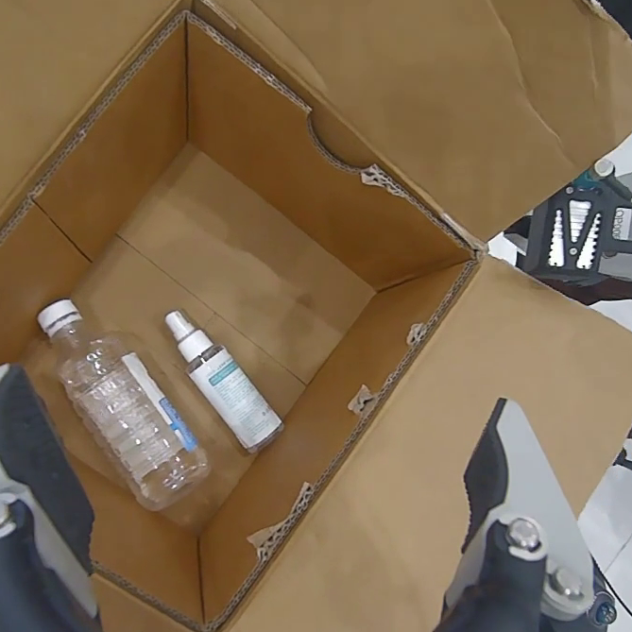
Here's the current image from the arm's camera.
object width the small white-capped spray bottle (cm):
4.0
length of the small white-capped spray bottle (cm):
14.1
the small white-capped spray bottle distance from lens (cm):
38.6
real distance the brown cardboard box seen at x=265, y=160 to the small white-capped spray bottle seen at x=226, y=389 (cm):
18.7
